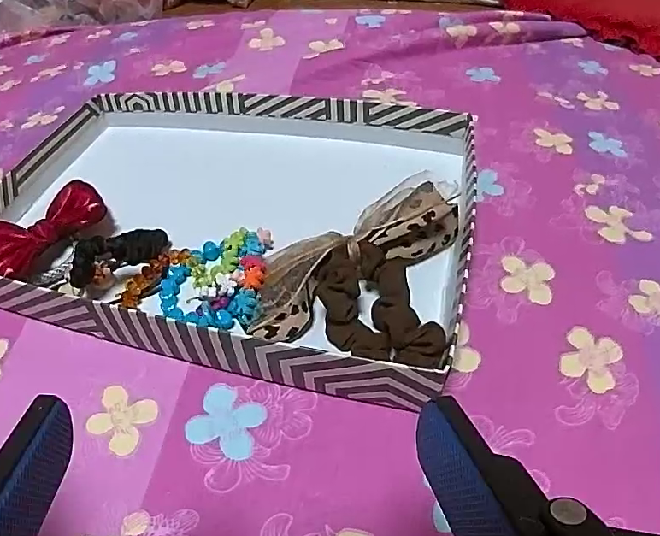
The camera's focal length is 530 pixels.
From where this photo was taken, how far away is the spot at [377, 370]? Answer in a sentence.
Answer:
The distance between the lens and the spot at [377, 370] is 22.1 centimeters.
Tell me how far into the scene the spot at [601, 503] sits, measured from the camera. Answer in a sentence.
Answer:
Judging by eye, the spot at [601, 503] is 20.1 centimeters from the camera.
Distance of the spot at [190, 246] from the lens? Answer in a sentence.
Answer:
The depth of the spot at [190, 246] is 32.7 centimeters.
